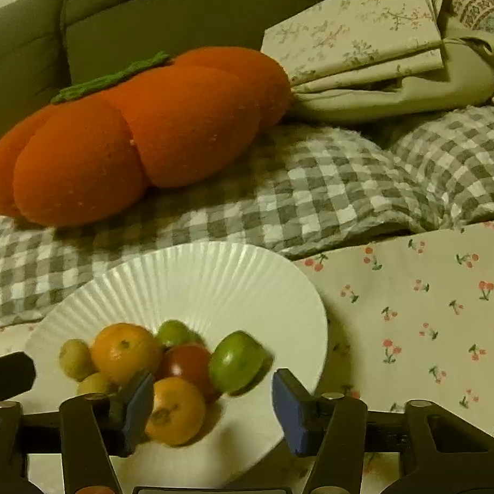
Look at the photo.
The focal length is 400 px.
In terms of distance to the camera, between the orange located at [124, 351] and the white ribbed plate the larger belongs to the white ribbed plate.
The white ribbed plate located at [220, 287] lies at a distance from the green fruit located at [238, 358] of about 0.079 m.
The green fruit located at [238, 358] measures 0.034 m across.
